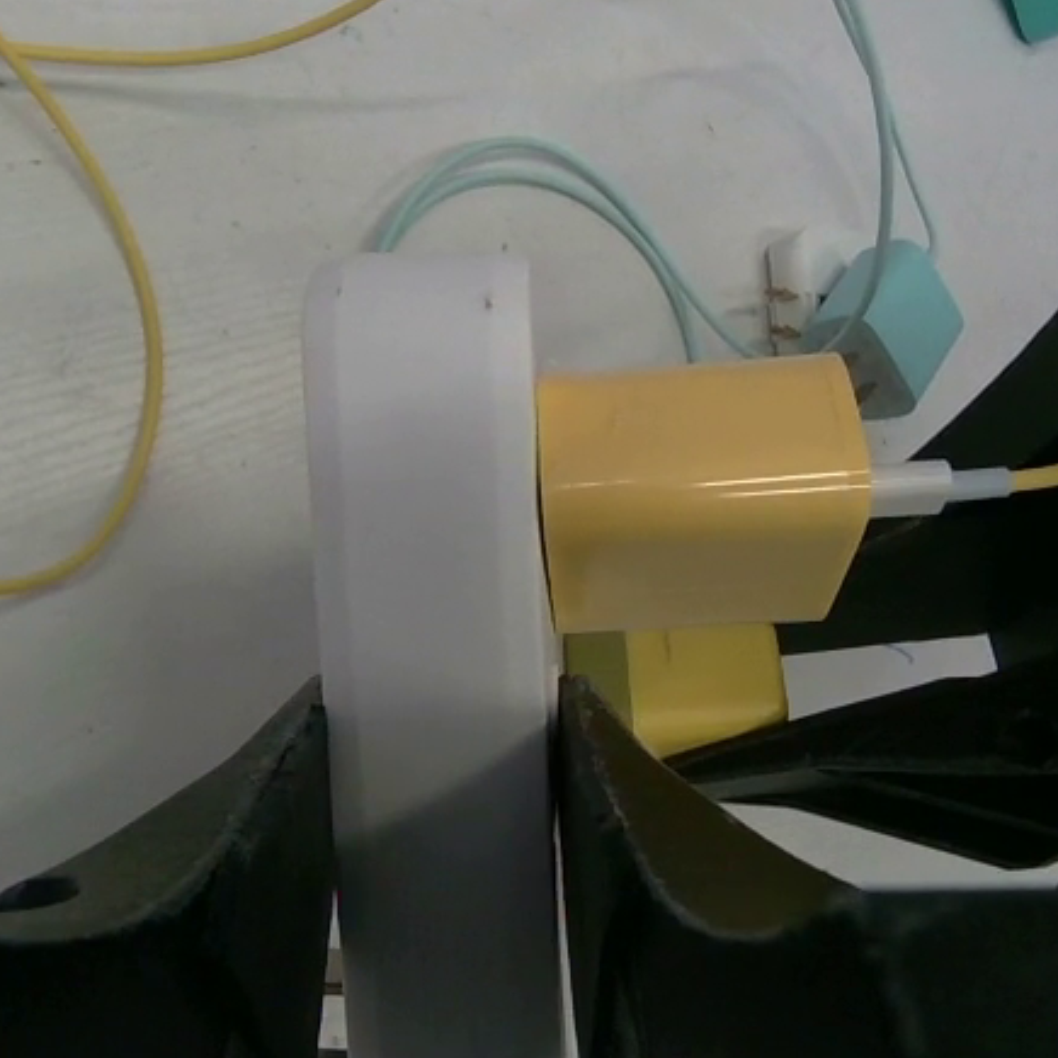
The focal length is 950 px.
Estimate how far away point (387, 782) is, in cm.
12.3
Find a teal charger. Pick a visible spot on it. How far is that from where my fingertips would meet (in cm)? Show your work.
Where the fingertips would meet: at (455, 685), depth ≈ 14.8 cm
Teal charger: at (899, 340), depth ≈ 29.5 cm
Forward = object depth - fingertip depth = 29.5 - 14.8 = 14.7 cm
Right of the fingertips ≈ 13.1 cm
Down from the fingertips ≈ -8.3 cm
Total distance = √(forward² + right² + down²) = √(14.7² + 13.1² + (-8.3)²) = 21.4 cm
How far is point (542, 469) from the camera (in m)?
0.125
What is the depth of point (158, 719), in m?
0.212
